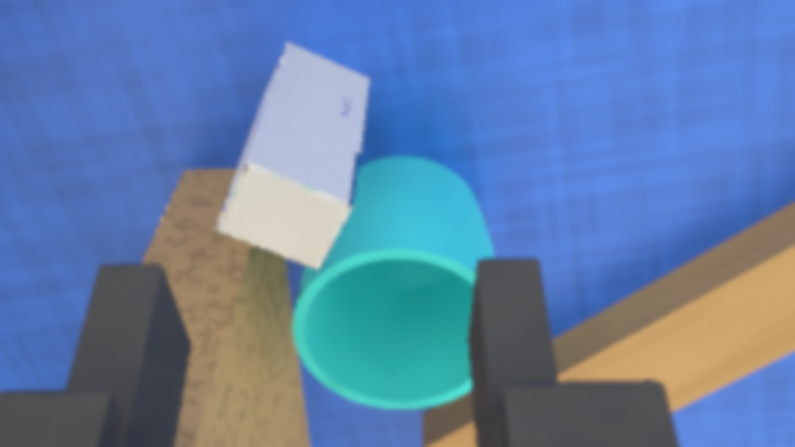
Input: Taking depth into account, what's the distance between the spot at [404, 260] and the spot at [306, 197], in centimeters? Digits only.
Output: 8
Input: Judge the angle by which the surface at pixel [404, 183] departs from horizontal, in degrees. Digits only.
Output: 84
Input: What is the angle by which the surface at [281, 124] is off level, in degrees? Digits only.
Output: 90
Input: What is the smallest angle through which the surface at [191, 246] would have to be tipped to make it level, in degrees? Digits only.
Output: 90
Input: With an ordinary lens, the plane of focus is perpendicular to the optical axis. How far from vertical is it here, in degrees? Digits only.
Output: 54
